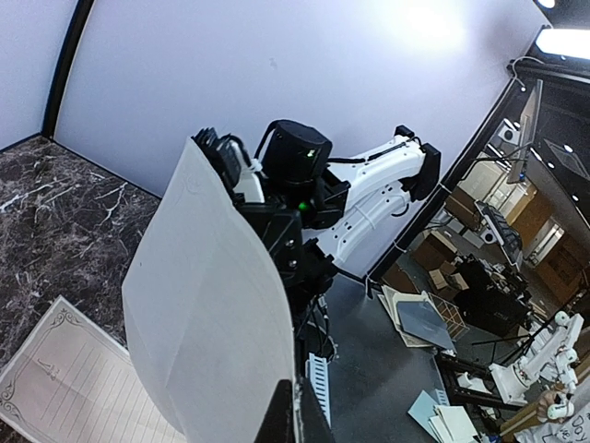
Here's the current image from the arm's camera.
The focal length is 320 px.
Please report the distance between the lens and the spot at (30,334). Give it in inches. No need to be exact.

11

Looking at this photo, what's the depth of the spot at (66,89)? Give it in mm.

650

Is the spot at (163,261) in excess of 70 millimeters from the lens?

Yes

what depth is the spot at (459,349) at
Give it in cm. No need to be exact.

250

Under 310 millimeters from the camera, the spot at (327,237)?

No

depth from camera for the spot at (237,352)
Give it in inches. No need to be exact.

4

